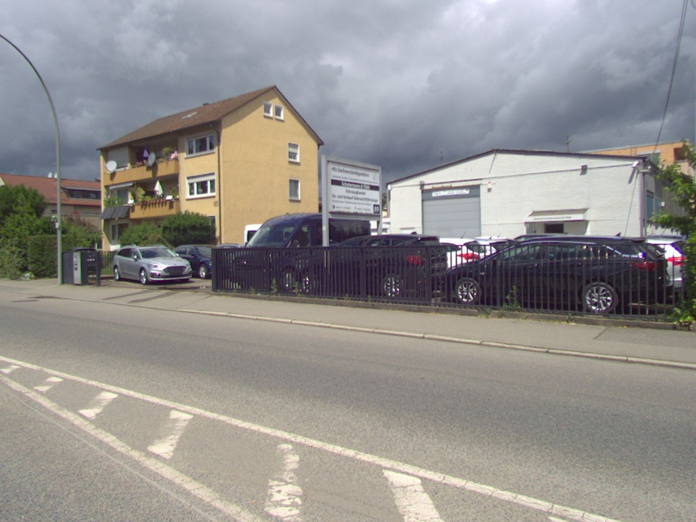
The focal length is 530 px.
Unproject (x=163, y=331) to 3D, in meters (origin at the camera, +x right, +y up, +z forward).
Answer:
(-3.42, -1.27, 9.67)

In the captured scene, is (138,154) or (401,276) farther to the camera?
(138,154)

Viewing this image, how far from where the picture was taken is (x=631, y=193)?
27.6 m

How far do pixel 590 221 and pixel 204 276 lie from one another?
797 inches

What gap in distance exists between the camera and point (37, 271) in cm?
2439

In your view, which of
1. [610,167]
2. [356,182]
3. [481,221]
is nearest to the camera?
[356,182]

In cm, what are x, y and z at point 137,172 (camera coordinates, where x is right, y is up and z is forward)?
(-1556, 633, 3806)

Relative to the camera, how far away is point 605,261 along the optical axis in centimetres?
972

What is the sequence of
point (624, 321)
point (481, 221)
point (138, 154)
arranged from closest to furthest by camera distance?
point (624, 321) → point (481, 221) → point (138, 154)

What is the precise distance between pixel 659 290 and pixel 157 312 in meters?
10.7

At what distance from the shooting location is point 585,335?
856 cm

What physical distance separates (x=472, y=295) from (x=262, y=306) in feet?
16.7

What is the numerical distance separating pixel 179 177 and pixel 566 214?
80.6 ft

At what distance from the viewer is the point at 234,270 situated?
1604 cm

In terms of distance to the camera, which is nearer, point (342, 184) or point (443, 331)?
point (443, 331)

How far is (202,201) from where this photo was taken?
3427cm

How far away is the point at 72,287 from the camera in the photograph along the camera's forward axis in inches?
812

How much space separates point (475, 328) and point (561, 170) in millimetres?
22889

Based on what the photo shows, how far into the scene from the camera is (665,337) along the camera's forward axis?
27.1 feet

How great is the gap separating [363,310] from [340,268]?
1293 mm

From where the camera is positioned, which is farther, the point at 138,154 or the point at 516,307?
the point at 138,154

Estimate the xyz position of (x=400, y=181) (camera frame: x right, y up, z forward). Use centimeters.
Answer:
(349, 523, 3544)

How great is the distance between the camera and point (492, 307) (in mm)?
11041
